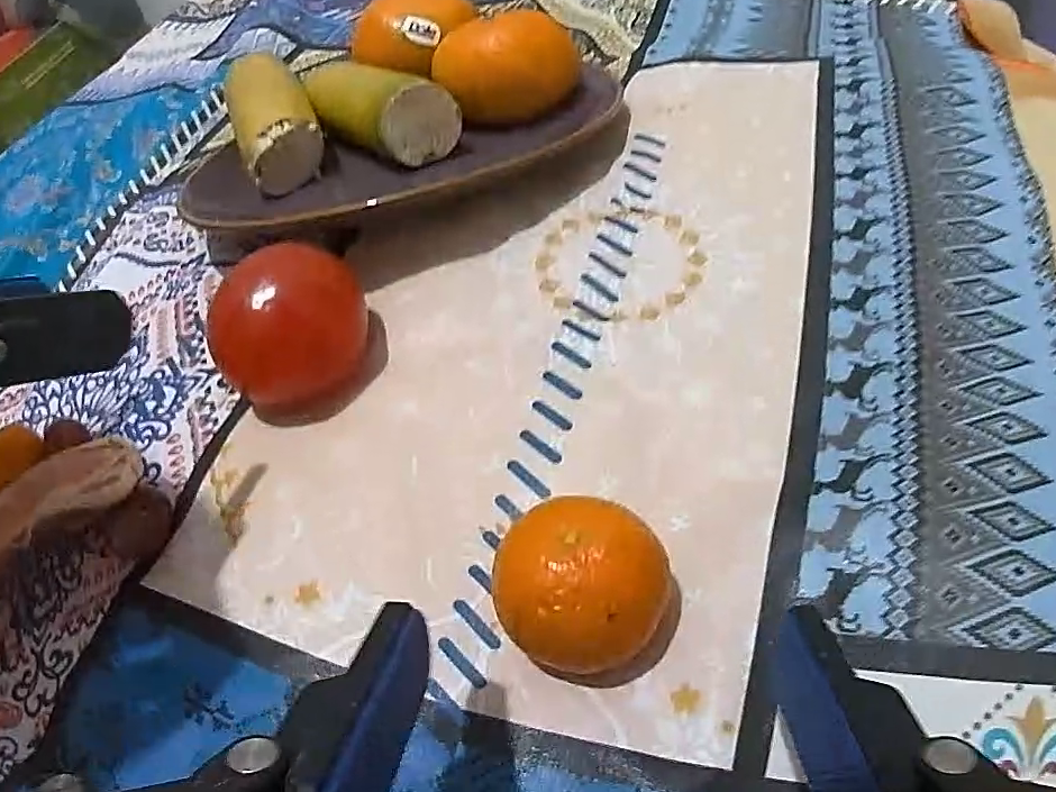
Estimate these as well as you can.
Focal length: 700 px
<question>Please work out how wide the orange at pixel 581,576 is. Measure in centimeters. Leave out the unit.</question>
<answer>3.6</answer>
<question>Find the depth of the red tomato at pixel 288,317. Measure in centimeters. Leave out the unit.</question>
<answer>17.3</answer>
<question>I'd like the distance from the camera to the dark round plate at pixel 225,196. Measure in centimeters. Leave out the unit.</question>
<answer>25.2</answer>
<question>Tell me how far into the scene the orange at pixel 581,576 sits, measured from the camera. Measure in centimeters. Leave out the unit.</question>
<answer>13.3</answer>
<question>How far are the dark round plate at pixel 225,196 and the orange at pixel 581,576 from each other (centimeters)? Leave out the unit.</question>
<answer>23.6</answer>
